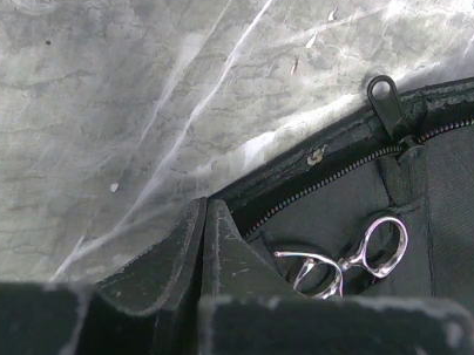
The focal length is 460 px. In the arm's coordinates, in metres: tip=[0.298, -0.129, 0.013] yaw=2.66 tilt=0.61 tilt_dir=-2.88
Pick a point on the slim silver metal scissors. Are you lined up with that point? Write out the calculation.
Slim silver metal scissors: at (315, 259)
Going straight down, the gripper lands at: (200, 199)
Gap right in the picture ≈ 0.047 m
Gap up in the picture ≈ -0.040 m
Picture right, in the arm's axes = (cos(yaw), sin(yaw)) = (cos(2.66), sin(2.66)) = (-0.886, 0.463)
Picture up, in the arm's axes = (-sin(yaw), cos(yaw)) = (-0.463, -0.886)
Move = gap right * picture right + gap up * picture up = 0.047 * (-0.886, 0.463) + (-0.040) * (-0.463, -0.886) = (-0.023, 0.057) m
New position = tip + move = (0.298, -0.129) + (-0.023, 0.057) = (0.275, -0.072) m
Distance to move = sqrt((-0.023)^2 + 0.057^2) = 0.061 m
Lined up (within 0.02 m)? 0.061 >= 0.02, so no
